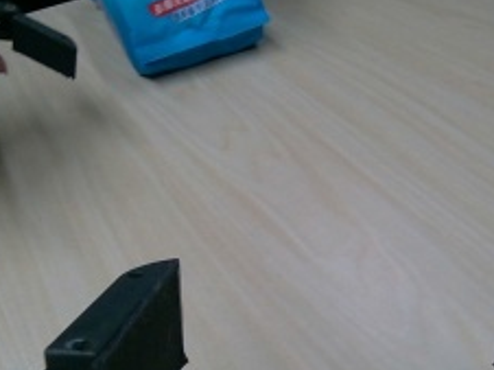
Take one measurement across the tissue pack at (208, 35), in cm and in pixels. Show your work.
Actual size ≈ 11.2 cm
Opposite edges: (119, 35), (263, 35)
Apparent size = 263 - 119 = 144 px
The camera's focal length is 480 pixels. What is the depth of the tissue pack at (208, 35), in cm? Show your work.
Depth = focal length × actual size / apparent size = 480 × 11.2 / 144 = 37.3 cm
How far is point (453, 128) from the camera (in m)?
0.309
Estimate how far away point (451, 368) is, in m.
0.196
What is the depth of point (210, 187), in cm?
28.5
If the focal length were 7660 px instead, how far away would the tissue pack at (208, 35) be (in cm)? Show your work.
Depth = focal length × actual size / apparent size = 7660 × 11.2 / 144 = 595.8 cm
